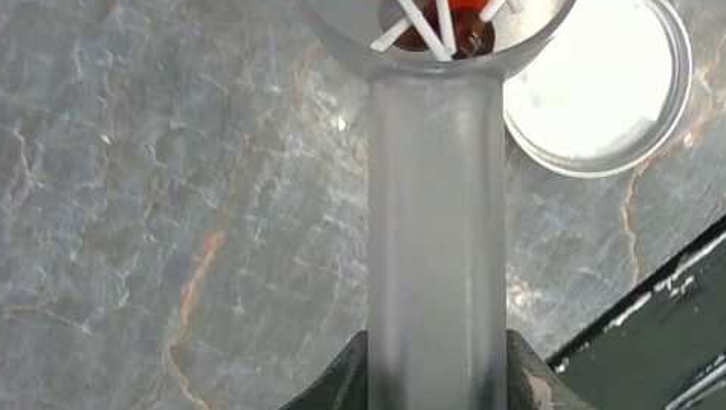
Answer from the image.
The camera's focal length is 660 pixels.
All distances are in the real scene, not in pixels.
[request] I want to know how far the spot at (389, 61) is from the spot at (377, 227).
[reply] about 30 millimeters
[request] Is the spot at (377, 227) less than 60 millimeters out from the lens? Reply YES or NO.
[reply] NO
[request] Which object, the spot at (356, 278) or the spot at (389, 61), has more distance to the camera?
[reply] the spot at (356, 278)
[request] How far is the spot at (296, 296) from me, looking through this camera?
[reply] about 334 millimeters
